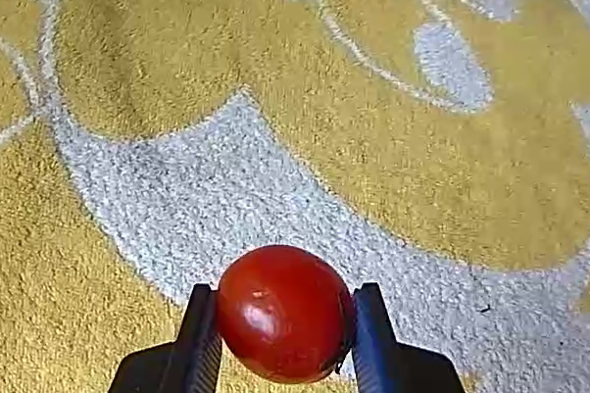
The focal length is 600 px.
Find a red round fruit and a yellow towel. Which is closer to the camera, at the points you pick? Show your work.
Red round fruit: pixel (282, 308), depth ≈ 11.0 cm
Yellow towel: pixel (86, 65), depth ≈ 27.0 cm
Compare the depths: 11.0 < 27.0
Closer to the camera: red round fruit
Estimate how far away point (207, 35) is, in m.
0.29
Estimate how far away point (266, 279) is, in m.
0.11
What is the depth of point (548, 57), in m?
0.33
